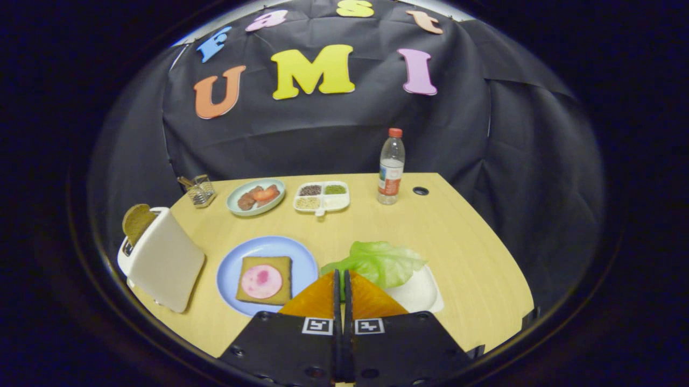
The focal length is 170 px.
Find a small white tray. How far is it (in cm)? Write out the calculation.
Pixel: (334, 202)
Opposite edges: (294, 198), (349, 198)
Apparent size = 349 − 294 = 55 px
True size ≈ 16.8 cm
Distance from the camera = focal length × true size ÷ apparent size = 170 × 16.8 ÷ 55 = 51.9 cm
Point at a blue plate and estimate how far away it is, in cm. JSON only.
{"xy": [266, 246], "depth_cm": 33.0}
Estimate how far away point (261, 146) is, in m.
0.700
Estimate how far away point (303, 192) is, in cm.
53.8
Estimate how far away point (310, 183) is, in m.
0.587
